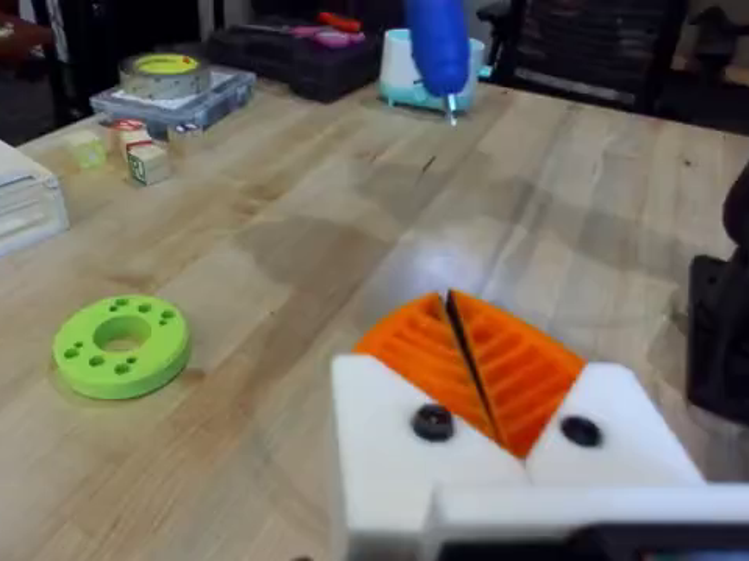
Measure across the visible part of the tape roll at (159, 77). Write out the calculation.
Real size: about 10.9 cm
Edges: (120, 76), (209, 76)
Apparent size = 209 - 120 = 89 px
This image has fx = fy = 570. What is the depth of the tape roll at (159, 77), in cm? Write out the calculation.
Distance from the camera = focal length * real size / apparent size = 570 * 10.9 / 89 = 69.8 cm
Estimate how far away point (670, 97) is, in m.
1.566
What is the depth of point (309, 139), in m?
0.708
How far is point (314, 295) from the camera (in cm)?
46.2
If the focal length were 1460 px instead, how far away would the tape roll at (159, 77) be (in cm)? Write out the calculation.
Distance from the camera = focal length * real size / apparent size = 1460 * 10.9 / 89 = 178.8 cm
